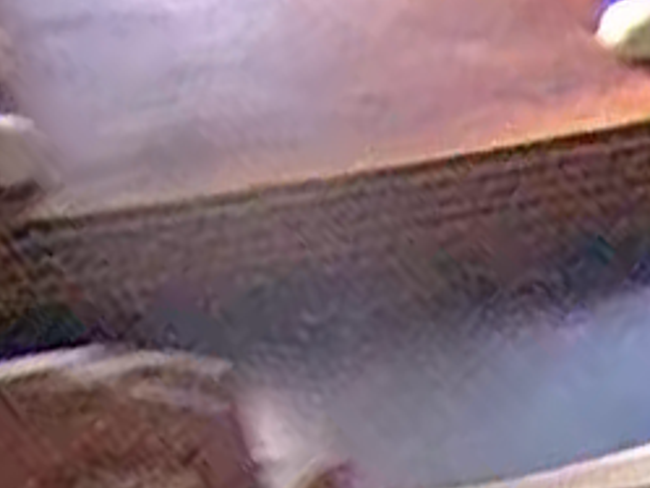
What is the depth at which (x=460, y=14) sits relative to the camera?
1252 mm

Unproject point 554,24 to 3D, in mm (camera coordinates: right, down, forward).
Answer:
(168, -161, 1274)

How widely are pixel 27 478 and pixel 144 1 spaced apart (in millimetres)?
548

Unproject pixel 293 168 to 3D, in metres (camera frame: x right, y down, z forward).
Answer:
(-0.017, -0.043, 0.997)

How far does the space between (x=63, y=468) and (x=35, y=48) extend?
17.76 inches

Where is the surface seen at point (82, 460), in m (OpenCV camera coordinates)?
(-0.091, 0.082, 0.672)

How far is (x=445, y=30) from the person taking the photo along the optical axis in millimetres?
1241

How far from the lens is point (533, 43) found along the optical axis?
1.256 m

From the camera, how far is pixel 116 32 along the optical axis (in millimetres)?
1122

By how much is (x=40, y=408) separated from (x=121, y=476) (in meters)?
0.045

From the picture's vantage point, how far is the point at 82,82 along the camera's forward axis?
1.104 m

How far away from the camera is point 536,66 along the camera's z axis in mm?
1245

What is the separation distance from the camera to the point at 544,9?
127.3 centimetres

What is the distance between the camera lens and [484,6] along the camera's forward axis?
4.141 ft

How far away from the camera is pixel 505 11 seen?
1.264m
